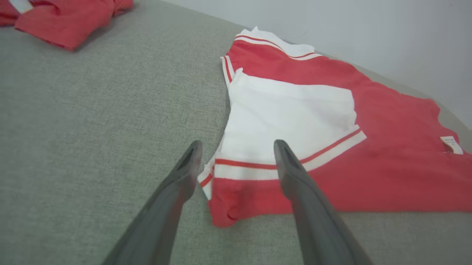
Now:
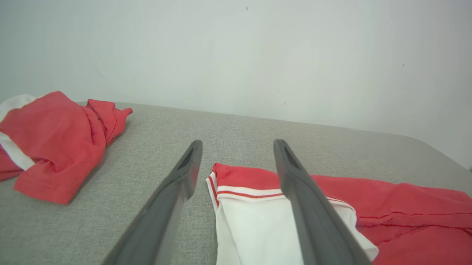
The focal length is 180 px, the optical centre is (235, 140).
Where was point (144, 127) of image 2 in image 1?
[154, 11]
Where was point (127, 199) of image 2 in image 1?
[137, 59]
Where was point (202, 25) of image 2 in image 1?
out of view
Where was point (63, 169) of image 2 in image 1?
[69, 16]
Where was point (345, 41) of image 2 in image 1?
out of view
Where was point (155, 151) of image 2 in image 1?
[167, 30]
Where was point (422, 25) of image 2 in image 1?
out of view
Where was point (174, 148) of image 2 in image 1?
[187, 33]
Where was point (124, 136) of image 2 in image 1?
[132, 12]
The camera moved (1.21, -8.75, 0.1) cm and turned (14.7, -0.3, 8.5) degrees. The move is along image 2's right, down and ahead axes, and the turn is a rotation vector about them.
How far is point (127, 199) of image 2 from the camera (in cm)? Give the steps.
In image 1: (137, 59)
Lens distortion: small
Without the rotation = (137, 59) rotated by (-14.7, 0.3, -8.5) degrees = (138, 124)
Parallax in y = 124 − 199 = -75 px
Pixels from centre = 124 − 140 = -16 px
Depth = (focal length × move down − pixels from centre × move ahead) ÷ parallax = (180 × (-8.75) − (-16) × 0.1) ÷ (-75) = (-1575 − (-1.6)) ÷ (-75) = -1573.4 ÷ (-75) = 21.0 cm
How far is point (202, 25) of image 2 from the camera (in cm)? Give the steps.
In image 1: out of view, so can't triangulate
Estimated depth ≈ 48.1 cm
